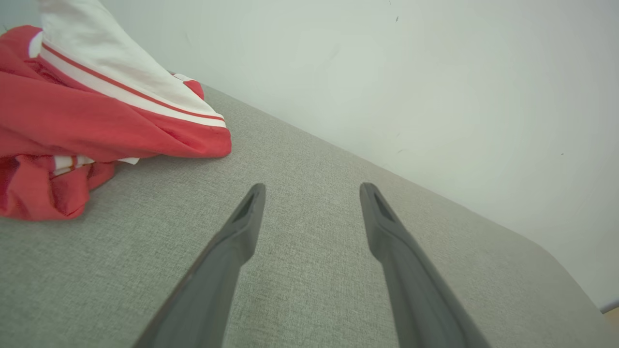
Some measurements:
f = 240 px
### Distance from the point at <302, 169> to the point at <536, 226>? (in cm) Number only.
83.9

### please estimate depth for the garment @ <97, 121>
(in cm) Number only.
15.7

### Range to the point at <150, 35>? (in cm) Number only.
50.4

### Work out how far the point at <112, 78> is from the camera's viewpoint. (in cm) Number only.
17.7

### Would the point at <141, 323> be farther from the viewpoint than the point at <536, 226>? Yes or no?
No.

### How far is the point at <150, 35> from the garment @ <97, 121>? (in cm) Number only.
50.1

### Measure how far the point at <111, 257> and the point at <112, 78> are from each other. (in cm) Number only.
13.8

### Depth ordering question: the point at <111, 257> in front of the point at <302, 169> relative to the camera? Yes or no?
Yes.

